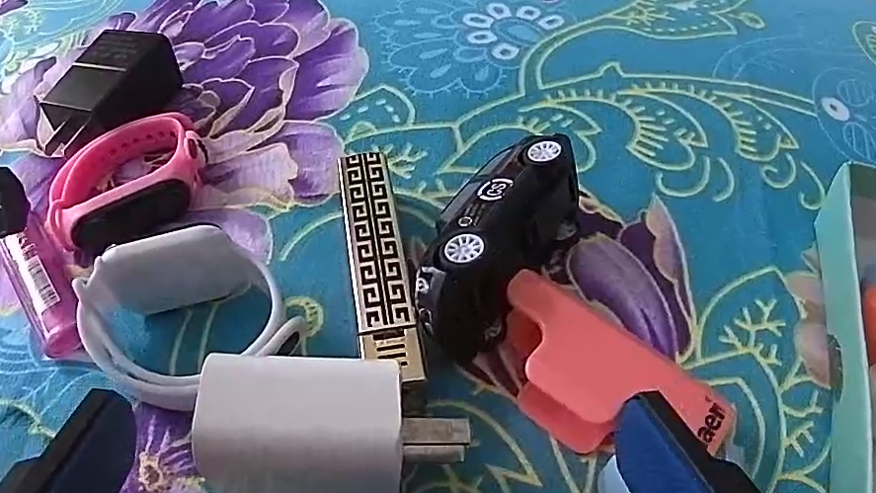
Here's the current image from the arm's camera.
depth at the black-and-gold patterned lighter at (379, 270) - 0.163 m
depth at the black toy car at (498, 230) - 0.154 m
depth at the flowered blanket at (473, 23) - 0.260 m
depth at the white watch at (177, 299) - 0.174 m
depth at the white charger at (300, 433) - 0.111 m
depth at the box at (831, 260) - 0.149 m
